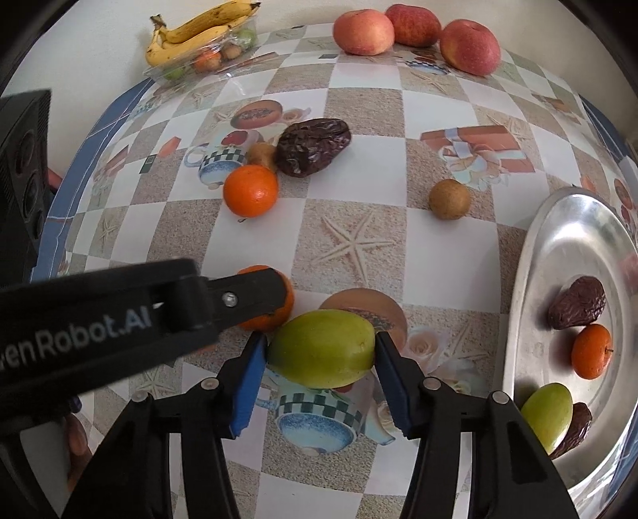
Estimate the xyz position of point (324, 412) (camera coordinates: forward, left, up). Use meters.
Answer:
(0.120, -0.004, -0.076)

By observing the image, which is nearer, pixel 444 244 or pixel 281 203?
pixel 444 244

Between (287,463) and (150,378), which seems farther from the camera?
(150,378)

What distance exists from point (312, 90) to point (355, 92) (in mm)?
41

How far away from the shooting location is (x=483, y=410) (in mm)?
62

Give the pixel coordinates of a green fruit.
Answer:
[321,348]

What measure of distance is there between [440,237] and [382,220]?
0.038 m

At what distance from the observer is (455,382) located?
0.112 metres

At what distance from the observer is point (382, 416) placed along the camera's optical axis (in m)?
0.115

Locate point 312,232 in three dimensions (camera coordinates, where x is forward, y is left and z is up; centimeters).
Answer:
(14.8, 0.3, 2.6)

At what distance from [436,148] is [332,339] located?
0.490 feet

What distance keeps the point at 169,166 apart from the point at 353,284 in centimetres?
20.6

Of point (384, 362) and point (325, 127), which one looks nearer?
point (384, 362)

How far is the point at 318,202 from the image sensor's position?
0.501 feet

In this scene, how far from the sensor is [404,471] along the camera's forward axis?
102mm

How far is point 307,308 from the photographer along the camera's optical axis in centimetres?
13.7

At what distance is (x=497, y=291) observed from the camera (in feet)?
0.392

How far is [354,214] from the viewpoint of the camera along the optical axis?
14.6cm
